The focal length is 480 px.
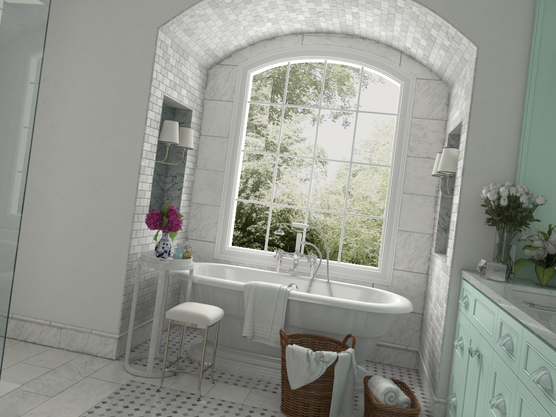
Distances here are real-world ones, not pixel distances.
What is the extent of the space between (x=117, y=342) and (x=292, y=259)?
183cm

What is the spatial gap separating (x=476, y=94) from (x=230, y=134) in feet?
8.26

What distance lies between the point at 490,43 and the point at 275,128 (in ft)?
22.8

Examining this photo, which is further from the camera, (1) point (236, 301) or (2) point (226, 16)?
(2) point (226, 16)

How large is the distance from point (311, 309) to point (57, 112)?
271 cm

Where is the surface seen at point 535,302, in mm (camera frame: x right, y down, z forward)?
(1249, 552, 2333)

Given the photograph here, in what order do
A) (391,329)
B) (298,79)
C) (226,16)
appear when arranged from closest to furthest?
1. (226,16)
2. (391,329)
3. (298,79)

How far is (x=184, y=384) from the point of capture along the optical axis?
3.62 m

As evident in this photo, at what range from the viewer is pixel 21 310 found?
4.11 metres

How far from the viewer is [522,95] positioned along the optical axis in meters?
3.41

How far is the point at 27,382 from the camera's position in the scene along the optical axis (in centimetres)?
333

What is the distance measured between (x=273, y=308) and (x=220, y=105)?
235 centimetres

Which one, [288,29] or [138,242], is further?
[288,29]

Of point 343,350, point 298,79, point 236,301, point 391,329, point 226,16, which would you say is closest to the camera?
point 343,350

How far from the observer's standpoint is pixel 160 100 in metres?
4.16

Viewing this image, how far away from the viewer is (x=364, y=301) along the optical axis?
4.43 m

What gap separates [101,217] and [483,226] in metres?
2.99

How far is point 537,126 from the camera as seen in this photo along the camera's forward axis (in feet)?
10.9

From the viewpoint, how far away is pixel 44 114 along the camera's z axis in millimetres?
4144

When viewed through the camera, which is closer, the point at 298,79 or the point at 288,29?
the point at 288,29

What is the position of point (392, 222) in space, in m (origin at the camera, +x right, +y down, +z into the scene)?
(1.12, 0.34, 4.72)

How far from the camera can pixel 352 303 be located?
3696mm

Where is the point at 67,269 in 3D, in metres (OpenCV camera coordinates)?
(-1.77, 0.68, 4.04)
